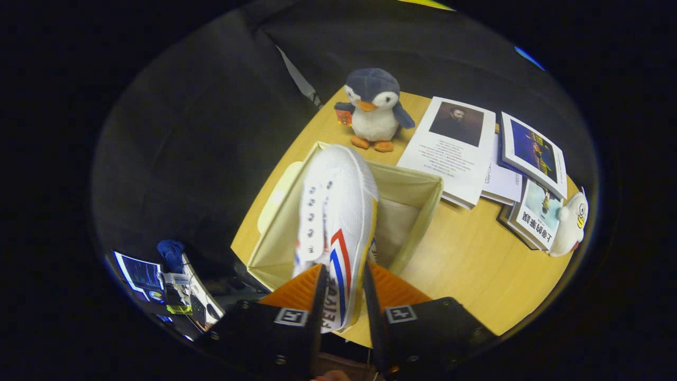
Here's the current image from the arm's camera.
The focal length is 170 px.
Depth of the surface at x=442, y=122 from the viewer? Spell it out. thirty-one centimetres
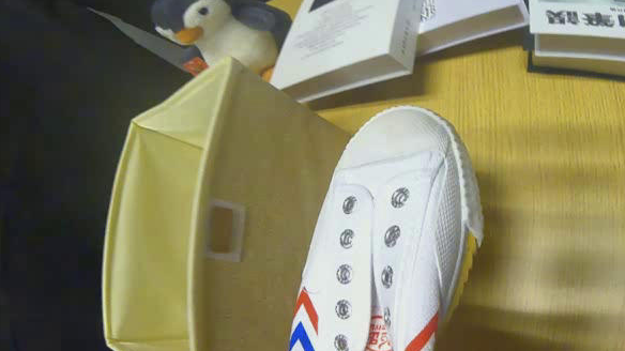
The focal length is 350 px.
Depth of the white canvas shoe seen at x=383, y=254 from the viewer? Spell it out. thirteen centimetres
